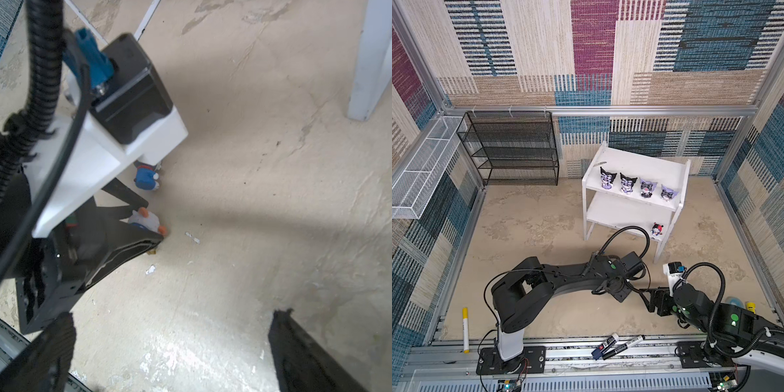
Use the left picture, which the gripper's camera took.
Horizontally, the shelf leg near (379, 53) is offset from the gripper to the right.
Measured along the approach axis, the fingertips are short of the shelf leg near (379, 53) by 70 mm.
